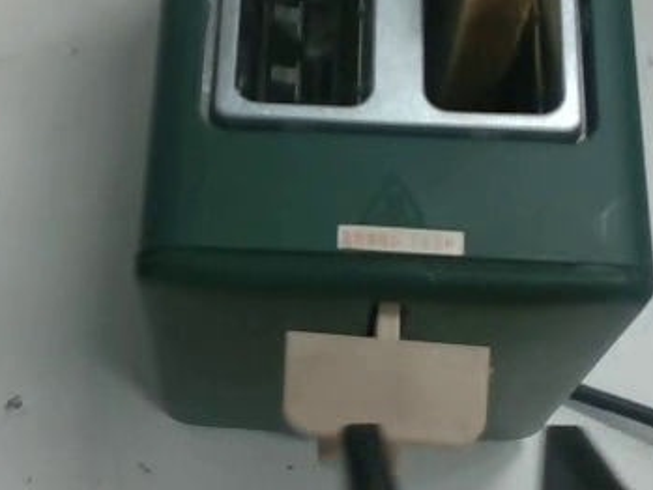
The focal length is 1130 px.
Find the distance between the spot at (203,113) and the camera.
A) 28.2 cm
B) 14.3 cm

A

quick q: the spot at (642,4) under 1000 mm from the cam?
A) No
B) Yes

B

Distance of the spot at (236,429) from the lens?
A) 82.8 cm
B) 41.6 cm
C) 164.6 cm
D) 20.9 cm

B

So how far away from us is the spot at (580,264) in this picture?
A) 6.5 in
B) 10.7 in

B

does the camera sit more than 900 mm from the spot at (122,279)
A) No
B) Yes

A

